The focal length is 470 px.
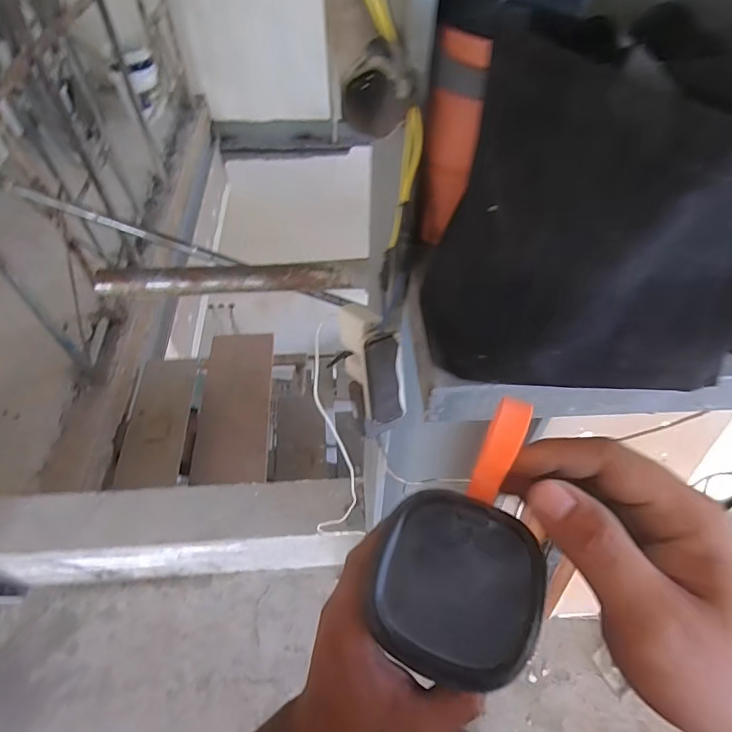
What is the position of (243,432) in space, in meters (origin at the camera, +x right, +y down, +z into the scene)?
(-0.551, 0.297, 2.106)

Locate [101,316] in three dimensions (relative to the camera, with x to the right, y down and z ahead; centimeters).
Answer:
(-117.3, -22.0, 208.1)

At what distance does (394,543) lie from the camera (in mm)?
206

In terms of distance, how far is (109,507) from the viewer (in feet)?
4.343

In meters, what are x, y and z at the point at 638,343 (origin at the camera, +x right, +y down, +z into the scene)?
(0.181, -0.015, 0.310)

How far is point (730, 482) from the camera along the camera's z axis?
123.3 cm

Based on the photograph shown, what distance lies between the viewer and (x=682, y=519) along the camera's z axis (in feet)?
0.634

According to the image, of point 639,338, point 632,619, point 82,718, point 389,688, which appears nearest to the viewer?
point 632,619

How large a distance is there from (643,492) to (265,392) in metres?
2.105

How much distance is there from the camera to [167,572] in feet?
4.510

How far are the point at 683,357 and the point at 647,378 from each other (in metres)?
0.026

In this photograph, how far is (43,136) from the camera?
204.3cm

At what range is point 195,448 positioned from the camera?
79.61 inches

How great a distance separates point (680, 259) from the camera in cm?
26.7

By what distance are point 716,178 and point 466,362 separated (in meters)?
0.185

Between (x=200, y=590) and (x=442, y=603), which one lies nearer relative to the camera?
(x=442, y=603)

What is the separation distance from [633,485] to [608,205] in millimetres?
127

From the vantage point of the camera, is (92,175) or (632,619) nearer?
(632,619)

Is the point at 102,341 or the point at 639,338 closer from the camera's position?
the point at 639,338

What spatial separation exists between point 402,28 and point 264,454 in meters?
1.929

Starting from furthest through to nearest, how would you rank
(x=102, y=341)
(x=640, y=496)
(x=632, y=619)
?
(x=102, y=341) → (x=640, y=496) → (x=632, y=619)

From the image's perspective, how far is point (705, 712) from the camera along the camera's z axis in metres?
0.176

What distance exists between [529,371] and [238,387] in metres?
1.934
